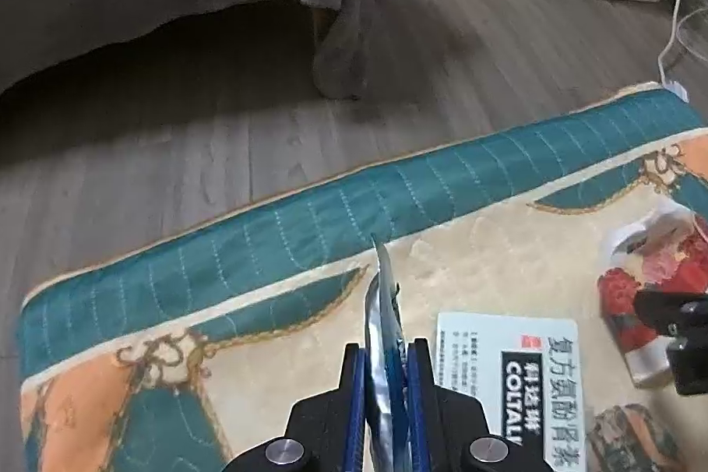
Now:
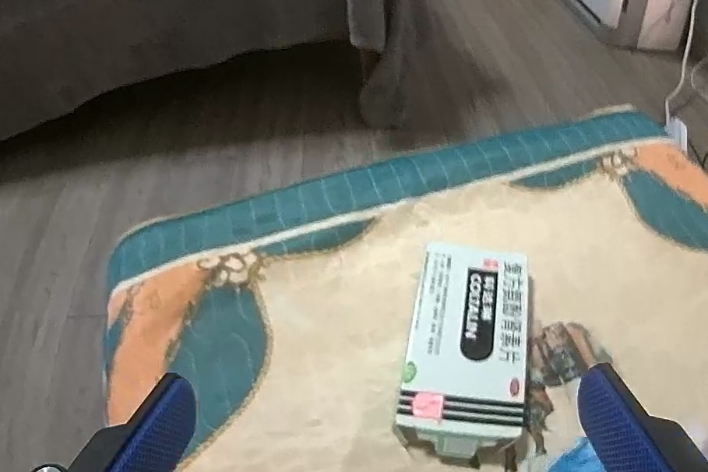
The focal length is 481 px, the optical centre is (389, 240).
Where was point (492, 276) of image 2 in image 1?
[535, 362]
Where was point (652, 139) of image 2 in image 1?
[694, 131]
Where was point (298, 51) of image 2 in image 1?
[240, 12]
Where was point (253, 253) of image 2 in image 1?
[190, 336]
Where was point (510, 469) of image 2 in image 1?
out of view
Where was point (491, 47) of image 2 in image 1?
out of view
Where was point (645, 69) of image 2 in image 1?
[627, 22]
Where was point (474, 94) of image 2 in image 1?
[445, 55]
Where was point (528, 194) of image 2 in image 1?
[561, 218]
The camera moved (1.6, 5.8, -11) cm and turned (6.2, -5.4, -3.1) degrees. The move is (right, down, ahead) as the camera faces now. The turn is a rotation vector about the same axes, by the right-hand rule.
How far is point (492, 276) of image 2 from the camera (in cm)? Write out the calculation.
Same point in image 1: (535, 362)
Lens distortion: too large to triangulate
Estimated depth ≈ 30.7 cm
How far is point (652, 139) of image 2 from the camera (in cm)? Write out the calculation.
Same point in image 1: (694, 131)
Lens distortion: too large to triangulate
Estimated depth ≈ 40.5 cm
